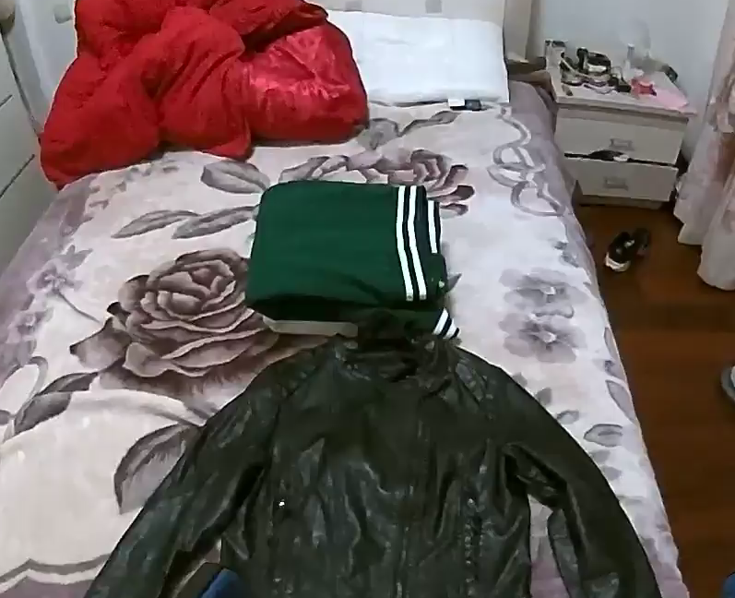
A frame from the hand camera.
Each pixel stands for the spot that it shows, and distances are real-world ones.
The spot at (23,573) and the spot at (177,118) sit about 114.7 cm from each other.
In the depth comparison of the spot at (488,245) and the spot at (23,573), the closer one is the spot at (23,573).
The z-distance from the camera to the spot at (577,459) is 72.5 cm.
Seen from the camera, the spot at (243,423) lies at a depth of 84.3 cm.
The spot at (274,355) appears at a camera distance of 97.8 cm.
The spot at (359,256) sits 92.7 cm from the camera.
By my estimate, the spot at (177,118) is 144.3 cm from the camera.
